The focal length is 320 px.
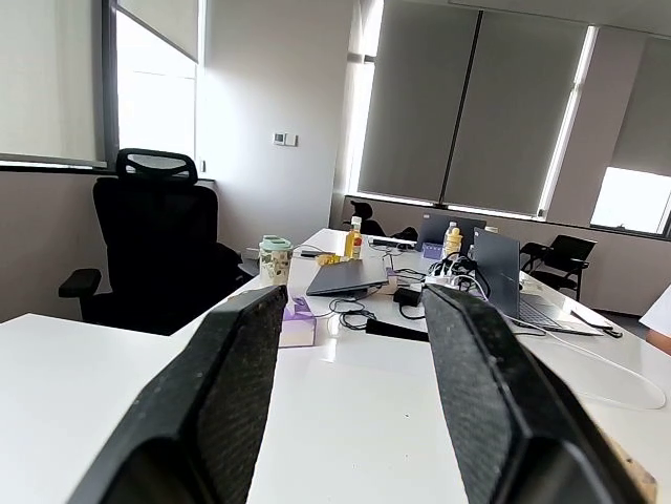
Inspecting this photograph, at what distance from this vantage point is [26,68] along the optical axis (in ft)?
3.688

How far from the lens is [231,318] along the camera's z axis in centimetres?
7.1

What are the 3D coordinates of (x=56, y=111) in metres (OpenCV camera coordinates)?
(-1.167, -0.645, 1.267)

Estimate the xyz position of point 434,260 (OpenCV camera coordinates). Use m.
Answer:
(0.423, -0.056, 1.528)

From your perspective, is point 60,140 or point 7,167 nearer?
point 7,167

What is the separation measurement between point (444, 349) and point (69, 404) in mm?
498

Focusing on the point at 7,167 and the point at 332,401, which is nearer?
the point at 332,401

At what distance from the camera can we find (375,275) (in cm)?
91.8

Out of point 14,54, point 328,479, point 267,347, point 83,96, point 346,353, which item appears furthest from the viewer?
point 83,96

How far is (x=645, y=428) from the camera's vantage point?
19.92 inches

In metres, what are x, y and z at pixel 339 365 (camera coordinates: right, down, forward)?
(-0.013, 0.164, 0.561)

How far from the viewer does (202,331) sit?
0.069 metres

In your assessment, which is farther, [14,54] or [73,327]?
[14,54]

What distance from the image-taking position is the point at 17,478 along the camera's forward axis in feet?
0.955

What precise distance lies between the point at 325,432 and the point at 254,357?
1.246ft

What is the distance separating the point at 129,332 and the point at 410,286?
76.9 centimetres

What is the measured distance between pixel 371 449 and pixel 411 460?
0.049 m

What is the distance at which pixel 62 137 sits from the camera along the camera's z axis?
1.309m

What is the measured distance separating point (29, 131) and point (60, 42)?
38.7cm

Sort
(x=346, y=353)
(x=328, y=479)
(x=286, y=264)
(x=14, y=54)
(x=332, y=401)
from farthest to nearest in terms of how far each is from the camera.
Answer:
(x=14, y=54) > (x=286, y=264) > (x=346, y=353) > (x=332, y=401) > (x=328, y=479)

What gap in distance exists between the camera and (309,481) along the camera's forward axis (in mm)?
338

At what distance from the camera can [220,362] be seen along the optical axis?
61mm

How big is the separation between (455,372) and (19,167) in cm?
153.0
